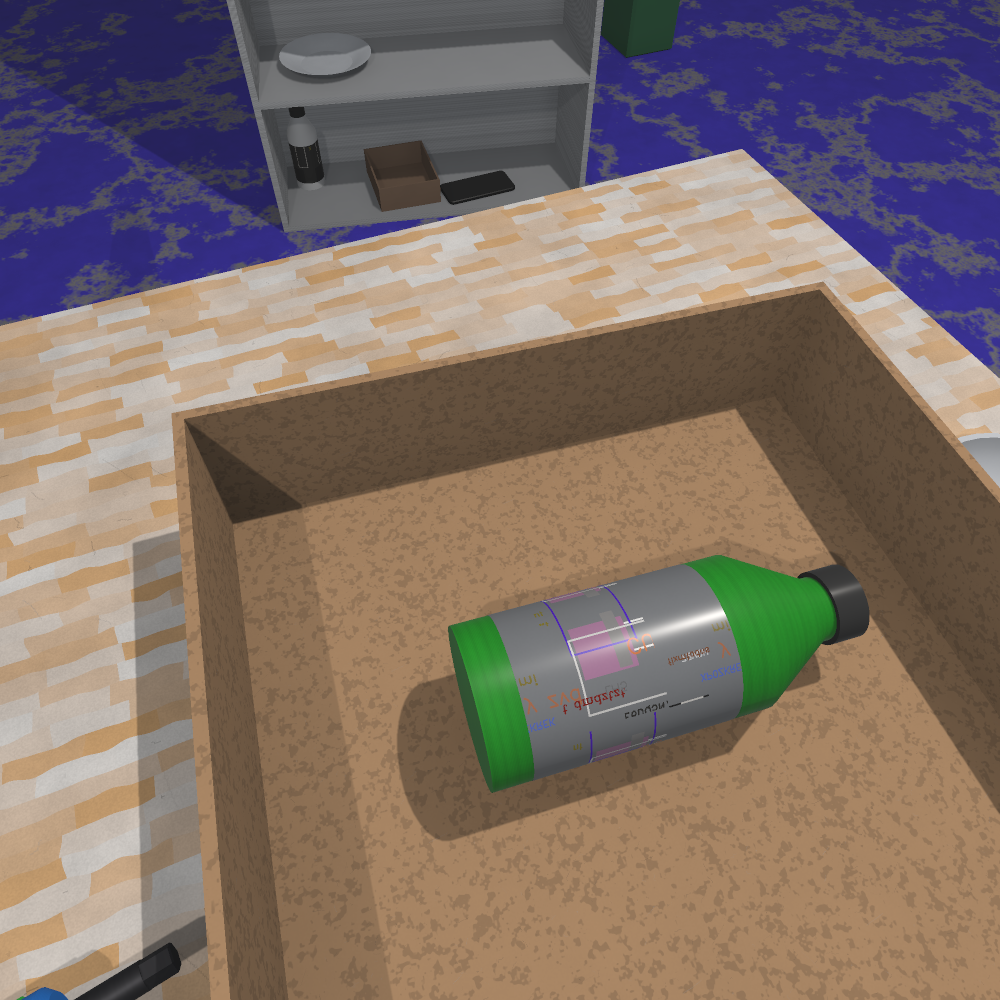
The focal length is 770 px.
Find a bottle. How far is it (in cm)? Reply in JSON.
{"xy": [641, 660], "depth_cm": 26.6}
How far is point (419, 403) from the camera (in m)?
0.346
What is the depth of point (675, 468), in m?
0.392
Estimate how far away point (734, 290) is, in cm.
48.0
